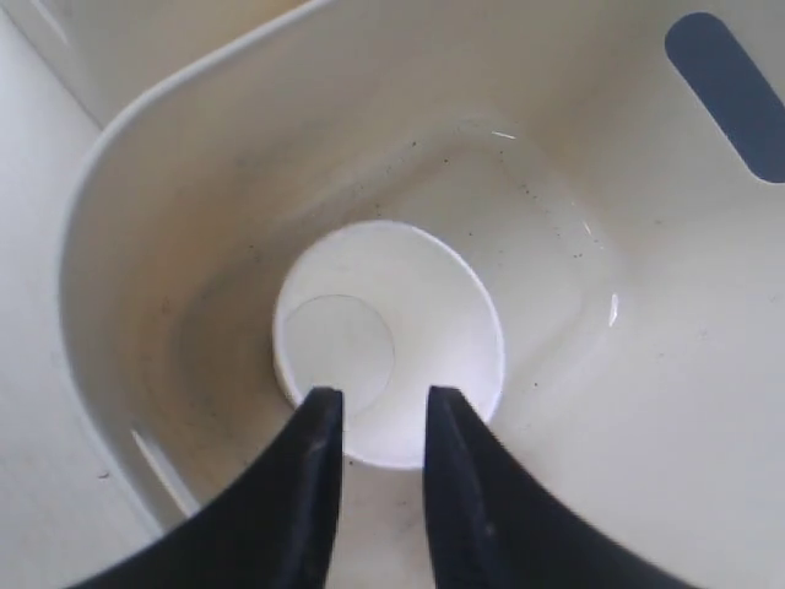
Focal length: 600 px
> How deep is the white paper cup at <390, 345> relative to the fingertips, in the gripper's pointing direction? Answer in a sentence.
The gripper's remaining advance to be level with the white paper cup at <390, 345> is 12.6 centimeters.
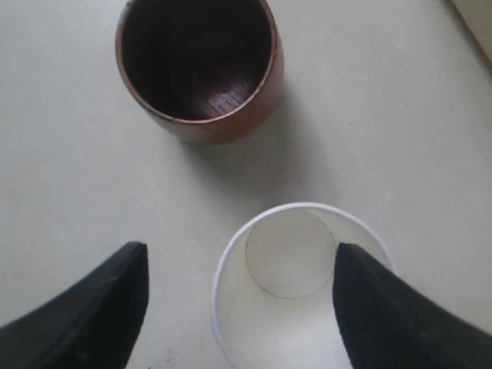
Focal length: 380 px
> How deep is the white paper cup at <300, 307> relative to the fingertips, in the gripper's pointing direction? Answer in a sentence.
The gripper's remaining advance to be level with the white paper cup at <300, 307> is 6.8 centimeters.
